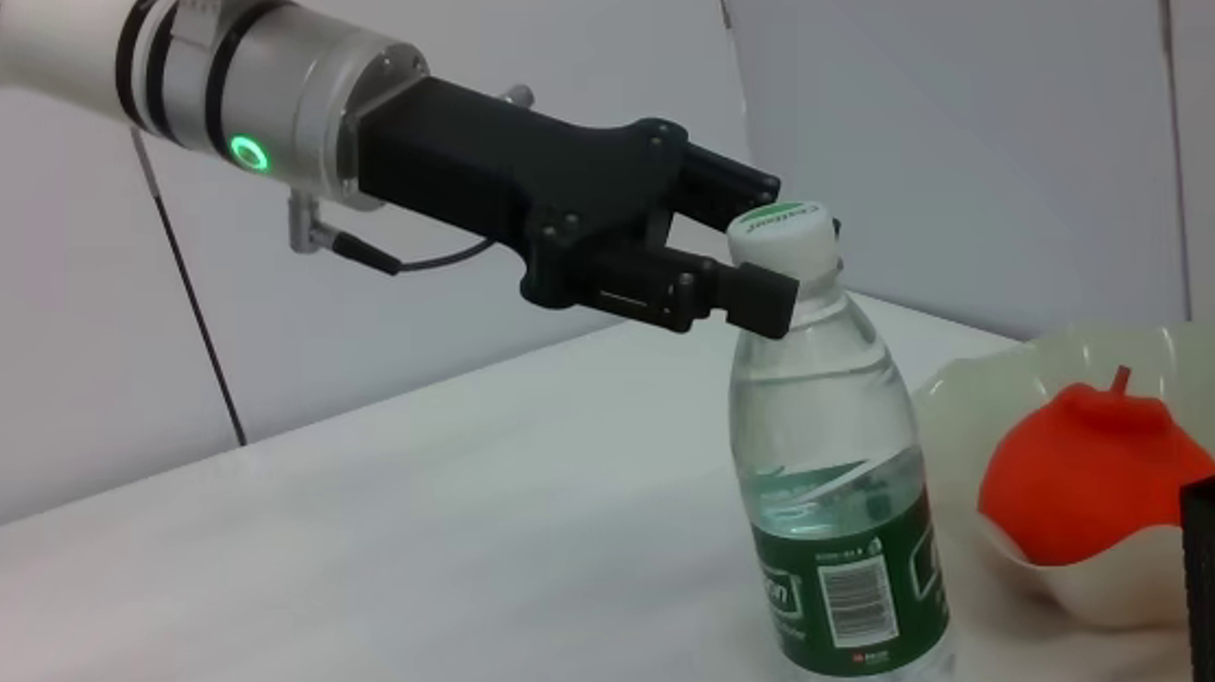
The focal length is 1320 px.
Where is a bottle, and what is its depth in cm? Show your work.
Pixel: (824, 433)
Edges: (742, 487), (920, 451)
Size in the image = √((920 - 742)² + (487 - 451)²) = 182 px
Real size ≈ 5.8 cm
Distance from the camera = focal length × real size / size in the image = 1320 × 5.8 / 182 = 42.1 cm
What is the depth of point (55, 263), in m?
0.805
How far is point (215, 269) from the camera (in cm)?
84.7
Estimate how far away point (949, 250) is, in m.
0.812
